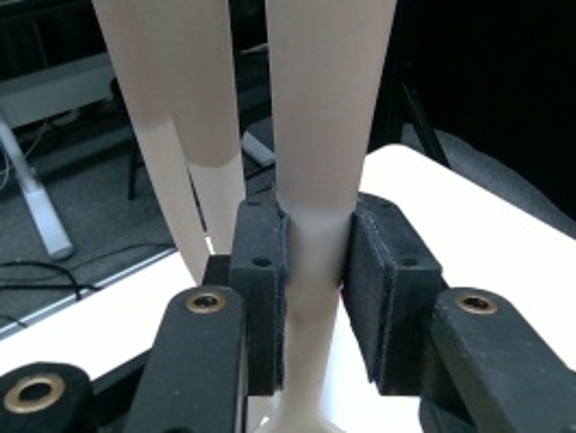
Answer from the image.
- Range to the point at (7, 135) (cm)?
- 144.0 cm
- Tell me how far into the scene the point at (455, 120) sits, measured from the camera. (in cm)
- 155.4 cm
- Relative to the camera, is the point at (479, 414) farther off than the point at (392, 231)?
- no
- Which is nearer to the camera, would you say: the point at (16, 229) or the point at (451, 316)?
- the point at (451, 316)
